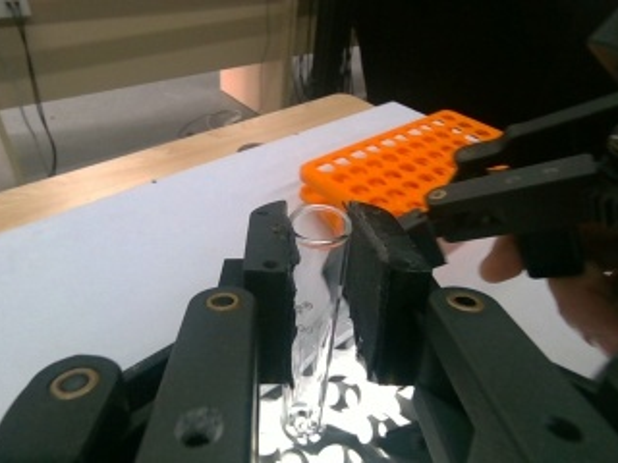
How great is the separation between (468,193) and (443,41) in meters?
1.25

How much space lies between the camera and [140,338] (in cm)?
28.5

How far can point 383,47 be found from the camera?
4.656 ft

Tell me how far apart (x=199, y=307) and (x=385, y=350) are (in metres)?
0.04

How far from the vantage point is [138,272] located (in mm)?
332

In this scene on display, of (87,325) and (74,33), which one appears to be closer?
(87,325)

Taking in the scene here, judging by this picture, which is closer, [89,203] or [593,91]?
[89,203]

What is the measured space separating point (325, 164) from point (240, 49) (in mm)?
1437

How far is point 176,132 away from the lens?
76.49 inches

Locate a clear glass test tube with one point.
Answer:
(317,290)

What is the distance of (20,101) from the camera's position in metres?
1.27

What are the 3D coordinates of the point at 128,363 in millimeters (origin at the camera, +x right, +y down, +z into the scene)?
(-120, 88, 269)

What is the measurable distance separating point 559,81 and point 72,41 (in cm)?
137.6

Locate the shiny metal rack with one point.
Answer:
(348, 404)

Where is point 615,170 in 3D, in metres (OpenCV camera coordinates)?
(0.085, -0.017, 0.124)

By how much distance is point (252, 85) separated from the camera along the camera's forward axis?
201.6cm

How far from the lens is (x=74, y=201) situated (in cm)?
42.6

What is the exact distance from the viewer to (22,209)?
1.338 feet

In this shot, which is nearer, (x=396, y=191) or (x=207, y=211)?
(x=396, y=191)
